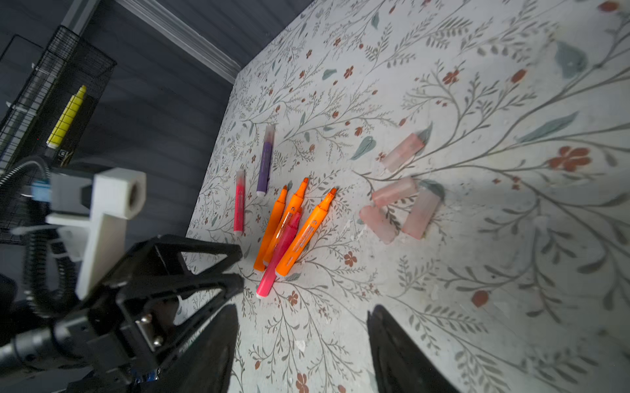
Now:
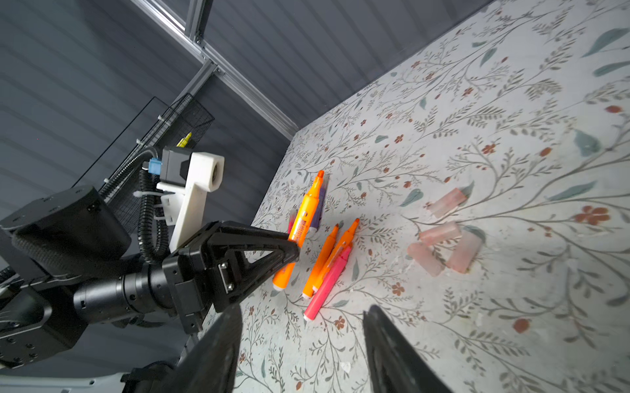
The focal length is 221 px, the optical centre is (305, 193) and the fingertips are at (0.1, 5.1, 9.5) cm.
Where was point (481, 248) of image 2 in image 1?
[440, 207]
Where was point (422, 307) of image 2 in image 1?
[376, 279]
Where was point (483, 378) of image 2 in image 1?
[437, 357]
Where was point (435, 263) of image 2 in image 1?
[389, 228]
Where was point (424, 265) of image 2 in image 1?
[376, 231]
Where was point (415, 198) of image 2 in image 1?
[367, 149]
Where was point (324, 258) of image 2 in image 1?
[273, 227]
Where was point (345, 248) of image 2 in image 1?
[294, 214]
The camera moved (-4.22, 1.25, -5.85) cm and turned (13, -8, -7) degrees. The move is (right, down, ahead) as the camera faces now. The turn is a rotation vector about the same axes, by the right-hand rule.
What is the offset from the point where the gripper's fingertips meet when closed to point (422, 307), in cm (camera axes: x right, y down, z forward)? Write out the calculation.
In image 1: (376, 279)
Lens distortion: small
Corrected for the turn = (376, 279) rotated by (-13, 8, 7) degrees = (408, 363)
Parallax in y = 363 - 307 = 56 px
Pixels from centre = 363 - 193 = 170 px
Depth = (focal length × move down - pixels from centre × move ahead) / parallax = (221 × 1.25 - 170 × (-5.85)) / 56 = (276.25 - (-994.5)) / 56 = 1270.75 / 56 = 22.7 cm
Right of the camera ≈ 12.1 cm
Down from the camera ≈ 11.0 cm
From the fingertips = (right, down, depth) - fingertips = (12.1, 11.0, 22.7) - (0.1, 5.1, 9.5) = (12.0, 5.9, 13.2) cm
Would closing now pinch that exact spot? no
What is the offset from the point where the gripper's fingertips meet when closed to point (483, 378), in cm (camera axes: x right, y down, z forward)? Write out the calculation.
In image 1: (437, 357)
Lens distortion: small
Corrected for the turn = (437, 357) rotated by (-13, 8, 7) degrees = (494, 506)
Parallax in y = 506 - 378 = 128 px
Pixels from centre = 506 - 193 = 313 px
Depth = (focal length × move down - pixels from centre × move ahead) / parallax = (221 × 1.25 - 313 × (-5.85)) / 128 = (276.25 - (-1831.05)) / 128 = 2107.3 / 128 = 16.5 cm
Right of the camera ≈ 13.4 cm
Down from the camera ≈ 13.0 cm
From the fingertips = (right, down, depth) - fingertips = (13.4, 13.0, 16.5) - (0.1, 5.1, 9.5) = (13.3, 7.9, 7.0) cm
Would closing now pinch that exact spot? no
